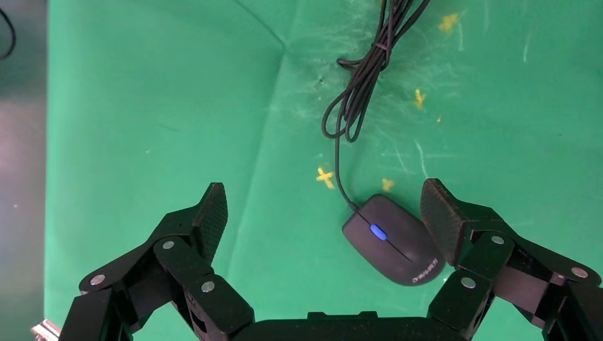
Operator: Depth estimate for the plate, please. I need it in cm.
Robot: No plate in this image.
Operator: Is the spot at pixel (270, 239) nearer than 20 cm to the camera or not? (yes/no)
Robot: No.
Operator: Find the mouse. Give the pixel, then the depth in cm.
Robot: (395, 240), 27.9 cm
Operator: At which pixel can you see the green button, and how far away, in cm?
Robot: Not found.
